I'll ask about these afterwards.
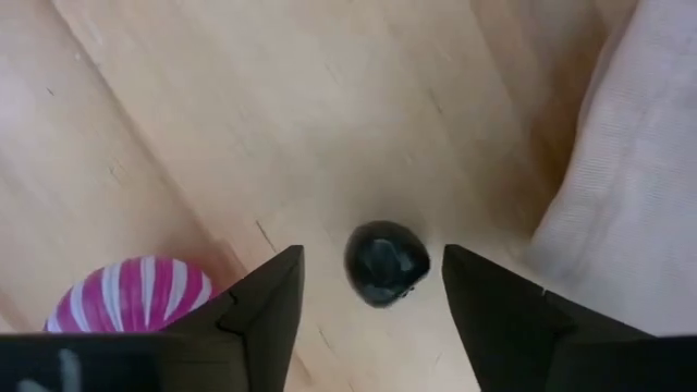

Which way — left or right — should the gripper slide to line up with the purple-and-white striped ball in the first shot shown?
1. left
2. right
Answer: 1
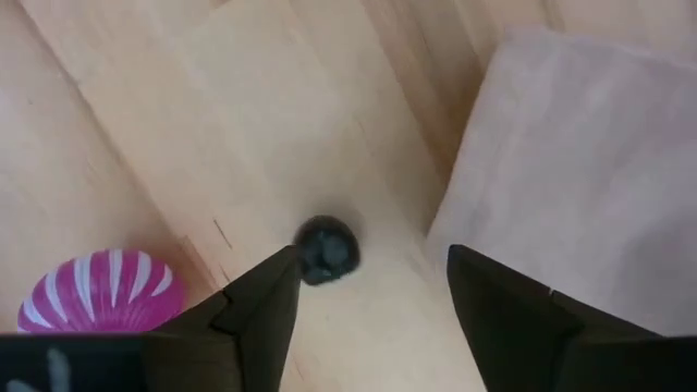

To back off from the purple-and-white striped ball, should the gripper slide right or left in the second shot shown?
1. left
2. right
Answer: 2
